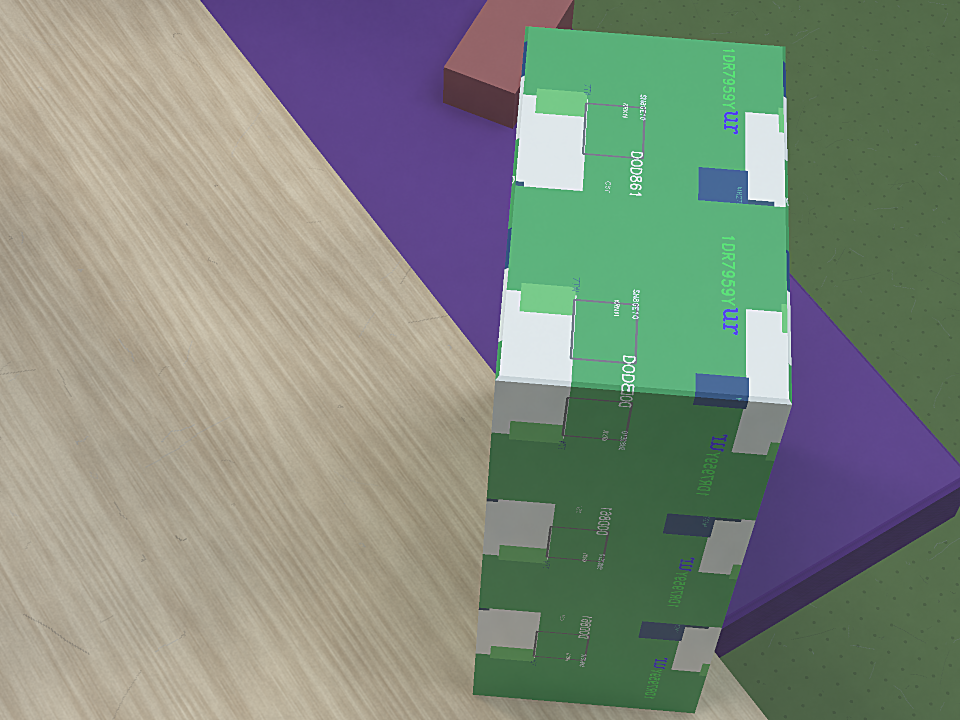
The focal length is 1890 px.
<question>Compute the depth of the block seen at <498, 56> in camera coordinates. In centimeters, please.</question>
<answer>63.8 centimetres.</answer>
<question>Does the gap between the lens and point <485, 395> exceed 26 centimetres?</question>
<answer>Yes.</answer>
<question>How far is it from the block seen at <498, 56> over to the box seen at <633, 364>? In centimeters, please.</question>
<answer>26.6 centimetres.</answer>
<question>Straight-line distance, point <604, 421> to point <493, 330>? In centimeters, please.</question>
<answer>19.8 centimetres.</answer>
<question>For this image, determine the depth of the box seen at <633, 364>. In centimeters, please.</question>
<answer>39.4 centimetres.</answer>
